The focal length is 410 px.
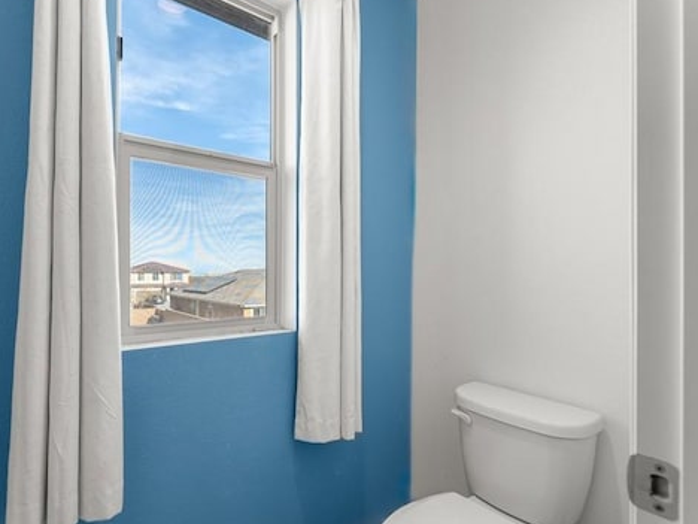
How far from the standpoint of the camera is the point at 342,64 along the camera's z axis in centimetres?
148

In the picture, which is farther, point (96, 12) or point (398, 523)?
point (398, 523)

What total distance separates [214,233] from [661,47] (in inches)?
48.1

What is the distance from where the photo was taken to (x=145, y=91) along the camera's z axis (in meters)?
1.23

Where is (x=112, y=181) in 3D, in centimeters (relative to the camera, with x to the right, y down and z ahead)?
(-57, -19, 96)

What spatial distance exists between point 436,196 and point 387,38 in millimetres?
698

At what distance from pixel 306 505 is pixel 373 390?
1.63 ft

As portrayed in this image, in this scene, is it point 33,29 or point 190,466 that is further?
point 190,466

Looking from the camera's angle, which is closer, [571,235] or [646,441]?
[646,441]

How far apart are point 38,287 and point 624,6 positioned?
1785 mm

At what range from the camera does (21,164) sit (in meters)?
0.94

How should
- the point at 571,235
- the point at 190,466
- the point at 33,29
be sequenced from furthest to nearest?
the point at 571,235 > the point at 190,466 > the point at 33,29

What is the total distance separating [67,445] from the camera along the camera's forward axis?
87 centimetres

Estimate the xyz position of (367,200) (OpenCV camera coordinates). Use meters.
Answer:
(0.07, -0.25, 1.69)

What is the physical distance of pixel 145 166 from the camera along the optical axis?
1.22 metres

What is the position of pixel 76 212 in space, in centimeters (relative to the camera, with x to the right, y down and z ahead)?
(-63, -11, 91)

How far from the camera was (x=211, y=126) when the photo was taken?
1.37m

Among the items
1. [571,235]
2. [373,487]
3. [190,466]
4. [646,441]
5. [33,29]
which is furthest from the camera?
[373,487]

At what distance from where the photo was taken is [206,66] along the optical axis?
4.51 ft

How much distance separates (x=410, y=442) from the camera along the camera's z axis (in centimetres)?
188

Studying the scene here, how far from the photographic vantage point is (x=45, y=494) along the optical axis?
2.85ft

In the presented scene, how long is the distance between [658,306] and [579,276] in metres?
1.12

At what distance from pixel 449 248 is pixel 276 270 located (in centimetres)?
74
